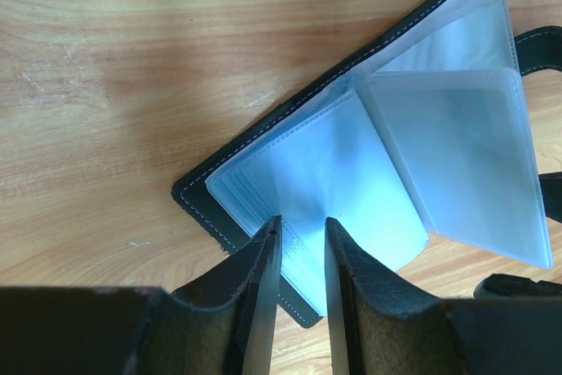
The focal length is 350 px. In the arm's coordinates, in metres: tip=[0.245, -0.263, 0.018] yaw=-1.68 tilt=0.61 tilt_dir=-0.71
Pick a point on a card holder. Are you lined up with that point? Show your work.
Card holder: pixel (554, 48)
Spot straight below the gripper: (300, 222)
Gap right in the picture ≈ 0.113 m
Gap up in the picture ≈ 0.070 m
Picture right, in the arm's axes = (cos(yaw), sin(yaw)) = (cos(-1.68), sin(-1.68)) = (-0.109, -0.994)
Picture up, in the arm's axes = (-sin(yaw), cos(yaw)) = (0.994, -0.109)
Move = gap right × picture right + gap up × picture up = 0.113 × (-0.109, -0.994) + 0.070 × (0.994, -0.109) = (0.057, -0.120) m
Target = tip + move = (0.245, -0.263) + (0.057, -0.120) = (0.302, -0.383) m
Length of the move = √(0.057² + (-0.120)²) = 0.133 m
Lined up (within 0.02 m)? 0.133 ≥ 0.02, so no
